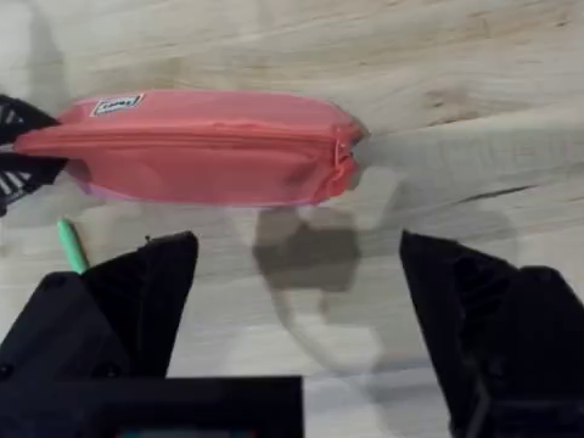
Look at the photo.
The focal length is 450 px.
camera to the spot at (459,46) distance pls
a) 15.6 centimetres
b) 33.1 centimetres
-> b) 33.1 centimetres
Estimate how far the spot at (213,351) lies from the spot at (428,385) in the physical scene.
a) 17.0 centimetres
b) 24.6 centimetres
-> a) 17.0 centimetres
I want to know how far the spot at (430,151) is from the spot at (392,134).
a) 3.1 centimetres
b) 6.4 centimetres
-> a) 3.1 centimetres
